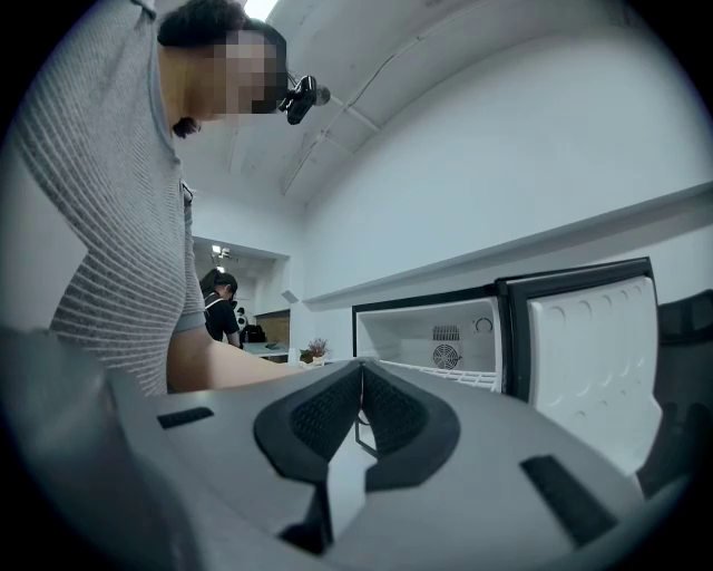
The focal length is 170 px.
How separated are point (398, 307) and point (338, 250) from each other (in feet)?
4.48

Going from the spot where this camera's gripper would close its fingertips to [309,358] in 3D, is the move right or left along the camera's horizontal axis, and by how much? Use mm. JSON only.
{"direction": "left", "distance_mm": 515}

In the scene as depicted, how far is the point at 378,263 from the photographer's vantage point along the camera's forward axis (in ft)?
4.07

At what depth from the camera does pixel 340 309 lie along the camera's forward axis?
172.5 centimetres

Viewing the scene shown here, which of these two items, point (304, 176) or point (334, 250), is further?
point (304, 176)

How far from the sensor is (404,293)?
1.16 meters

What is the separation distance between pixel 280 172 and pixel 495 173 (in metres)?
2.63

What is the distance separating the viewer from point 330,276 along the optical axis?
172.8 cm

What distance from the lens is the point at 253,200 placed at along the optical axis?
80.41 inches

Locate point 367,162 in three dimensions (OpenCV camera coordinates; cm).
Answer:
(6.8, -122.9, 151.4)

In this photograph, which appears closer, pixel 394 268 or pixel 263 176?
pixel 394 268

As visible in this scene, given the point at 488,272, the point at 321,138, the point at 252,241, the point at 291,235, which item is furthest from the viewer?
the point at 291,235

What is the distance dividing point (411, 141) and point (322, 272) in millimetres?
1534

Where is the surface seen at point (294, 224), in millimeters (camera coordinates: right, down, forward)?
(-1004, -885, 2415)

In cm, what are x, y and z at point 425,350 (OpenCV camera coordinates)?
(22.3, 23.6, 54.1)

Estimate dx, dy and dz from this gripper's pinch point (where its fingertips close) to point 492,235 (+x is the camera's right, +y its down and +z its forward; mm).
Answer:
(649, -280, 576)

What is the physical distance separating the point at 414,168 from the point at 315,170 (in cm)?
148.8

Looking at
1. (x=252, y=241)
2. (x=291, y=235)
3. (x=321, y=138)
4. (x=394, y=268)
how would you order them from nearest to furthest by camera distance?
(x=394, y=268) < (x=321, y=138) < (x=252, y=241) < (x=291, y=235)

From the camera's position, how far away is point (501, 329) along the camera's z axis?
0.22 meters

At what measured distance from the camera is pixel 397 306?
1.339ft

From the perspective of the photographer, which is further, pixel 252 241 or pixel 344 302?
pixel 252 241

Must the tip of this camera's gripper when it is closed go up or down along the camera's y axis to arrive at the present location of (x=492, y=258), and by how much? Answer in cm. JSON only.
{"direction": "up", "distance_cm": 18.2}

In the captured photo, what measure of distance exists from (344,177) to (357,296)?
1.38 meters

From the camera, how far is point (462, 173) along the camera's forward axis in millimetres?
805

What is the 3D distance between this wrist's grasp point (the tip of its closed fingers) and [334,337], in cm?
171.8

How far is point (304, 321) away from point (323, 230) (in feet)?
3.97

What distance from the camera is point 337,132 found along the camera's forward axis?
1.46m
